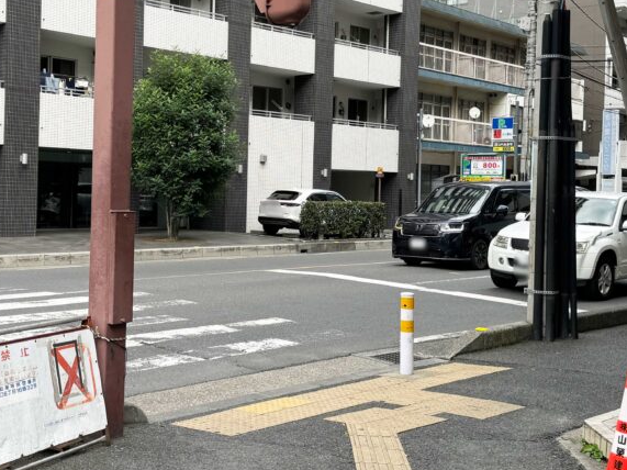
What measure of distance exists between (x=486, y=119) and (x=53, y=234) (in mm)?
26780

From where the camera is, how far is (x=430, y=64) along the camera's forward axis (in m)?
40.3

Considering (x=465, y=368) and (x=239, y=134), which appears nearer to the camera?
(x=465, y=368)

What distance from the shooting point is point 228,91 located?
2556 cm

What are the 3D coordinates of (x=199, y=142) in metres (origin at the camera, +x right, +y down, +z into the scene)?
(-3.10, -2.51, 24.38)

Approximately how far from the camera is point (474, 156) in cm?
3200

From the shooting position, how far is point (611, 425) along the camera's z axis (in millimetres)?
6441

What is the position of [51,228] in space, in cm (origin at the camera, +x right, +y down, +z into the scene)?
(-817, -18, 2781)

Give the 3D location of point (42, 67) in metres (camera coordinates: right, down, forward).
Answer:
(-8.20, -5.06, 26.73)

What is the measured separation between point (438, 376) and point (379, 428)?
7.22 feet

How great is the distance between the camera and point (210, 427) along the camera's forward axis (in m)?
6.46

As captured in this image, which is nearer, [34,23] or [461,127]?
[34,23]

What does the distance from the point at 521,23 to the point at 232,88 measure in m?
24.0

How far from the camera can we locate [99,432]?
19.1 feet

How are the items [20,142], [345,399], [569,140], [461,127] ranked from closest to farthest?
[345,399]
[569,140]
[20,142]
[461,127]

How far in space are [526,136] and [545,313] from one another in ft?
54.5

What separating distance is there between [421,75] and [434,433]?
34590 mm

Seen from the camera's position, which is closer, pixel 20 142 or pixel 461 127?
pixel 20 142

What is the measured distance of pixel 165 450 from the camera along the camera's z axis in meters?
5.82

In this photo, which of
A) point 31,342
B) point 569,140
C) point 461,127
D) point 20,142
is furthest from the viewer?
point 461,127

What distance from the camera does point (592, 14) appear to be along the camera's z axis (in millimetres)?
51592

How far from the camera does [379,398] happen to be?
7672 mm

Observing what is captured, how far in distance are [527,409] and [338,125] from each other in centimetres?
2834
